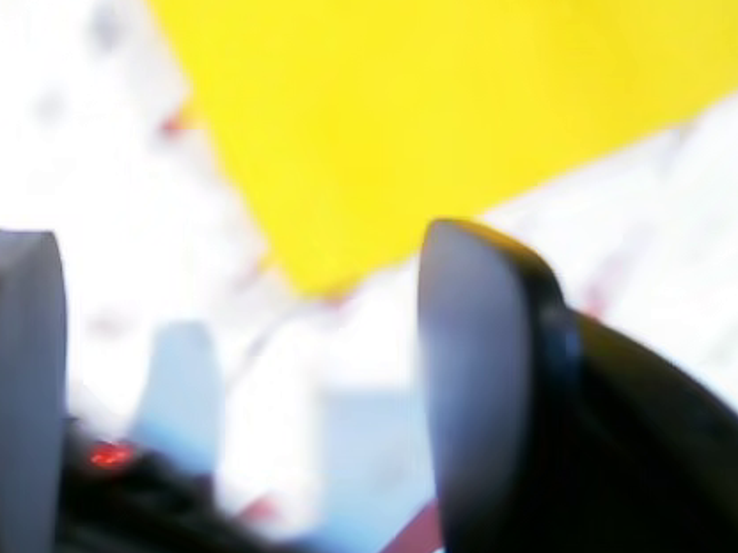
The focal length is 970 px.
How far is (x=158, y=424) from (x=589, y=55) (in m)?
0.130

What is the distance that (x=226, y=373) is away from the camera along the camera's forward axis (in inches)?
8.53

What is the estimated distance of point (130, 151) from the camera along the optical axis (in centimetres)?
22.0

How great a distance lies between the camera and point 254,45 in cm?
22.7

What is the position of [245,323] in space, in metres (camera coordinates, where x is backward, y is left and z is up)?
(-0.219, 0.029, -0.011)

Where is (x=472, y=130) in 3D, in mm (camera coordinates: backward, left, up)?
(-231, -22, 33)

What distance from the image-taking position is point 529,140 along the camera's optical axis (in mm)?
232

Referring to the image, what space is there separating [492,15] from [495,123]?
0.085 ft

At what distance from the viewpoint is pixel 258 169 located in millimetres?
224

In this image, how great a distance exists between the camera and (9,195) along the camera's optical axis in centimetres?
21.4

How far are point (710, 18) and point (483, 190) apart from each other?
0.219ft

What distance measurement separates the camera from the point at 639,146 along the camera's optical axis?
0.766ft

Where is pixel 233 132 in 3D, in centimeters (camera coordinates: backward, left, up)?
(-22.4, 3.2, 3.3)

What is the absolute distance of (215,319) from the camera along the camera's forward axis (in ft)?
0.715

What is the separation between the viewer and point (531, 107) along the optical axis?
0.764ft
